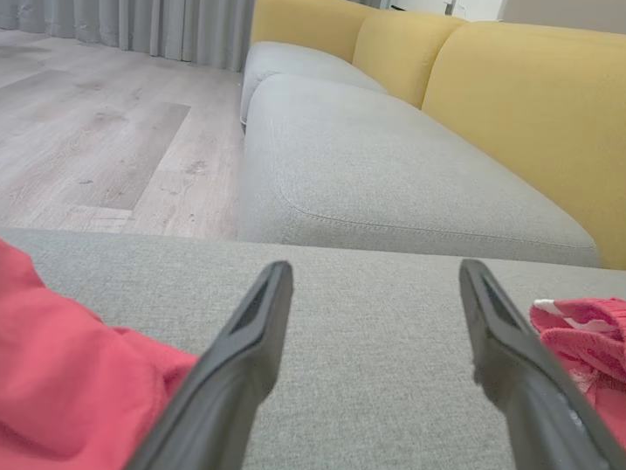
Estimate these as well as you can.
What's the distance from my viewpoint to pixel [553, 181]? -> 32.5 inches.
Pixel [450, 181] is it farther from camera than pixel [232, 258]? Return a boolean. -> True
From where this photo was taken, how far away is pixel [414, 131]? -> 37.0 inches.
How much distance separates the camera from pixel [199, 430]? -> 2.5 inches.
How far does pixel [0, 132] lie from the point of view of this shot? -> 57.2 inches.
